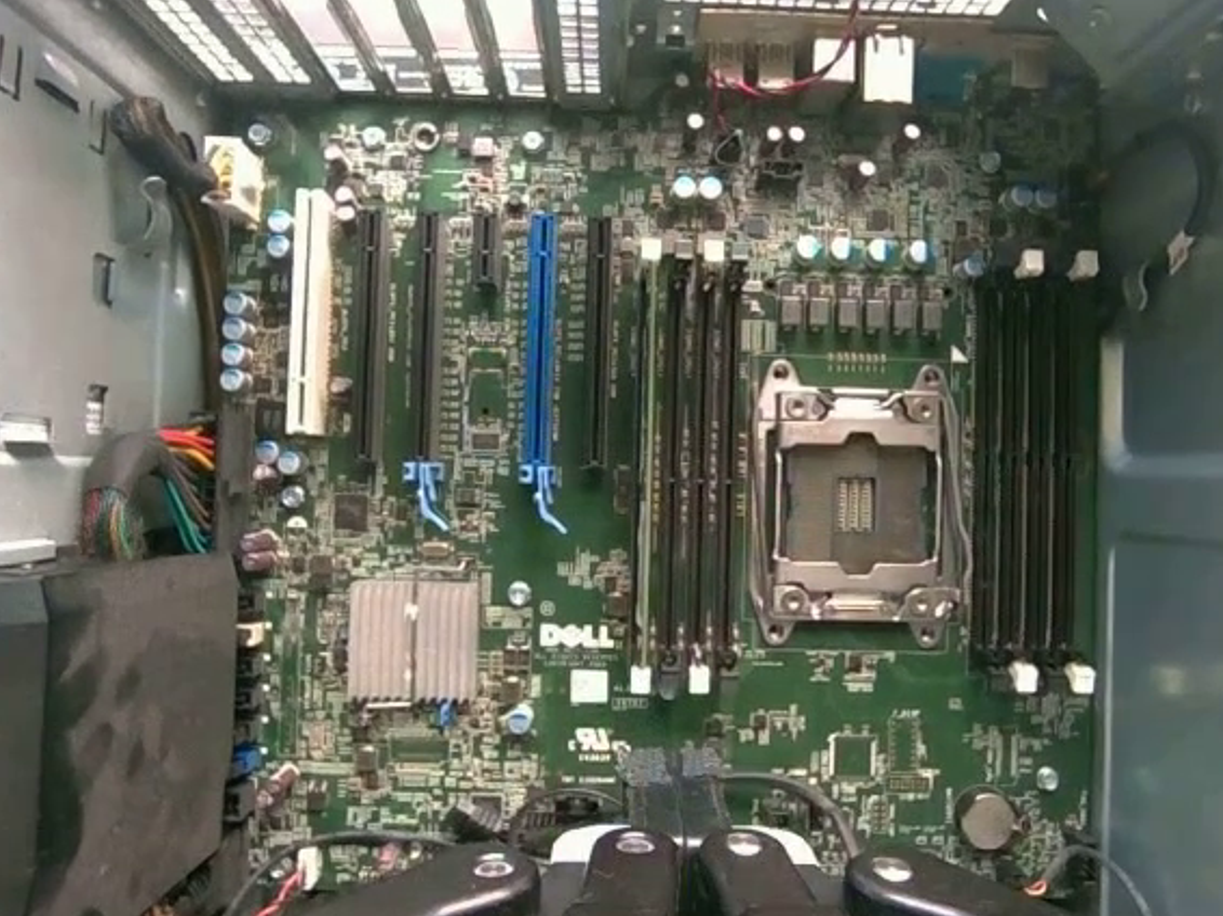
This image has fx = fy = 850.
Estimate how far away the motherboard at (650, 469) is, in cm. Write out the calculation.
Actual span ≈ 30.3 cm
Edges: (256, 469), (1092, 469)
Span in pixels = 1092 − 256 = 836 px
Depth = focal length × actual span / span in pixels = 850 × 30.3 / 836 = 30.8 cm
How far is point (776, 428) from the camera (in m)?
0.308
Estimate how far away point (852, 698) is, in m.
0.311
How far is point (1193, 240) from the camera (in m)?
0.269
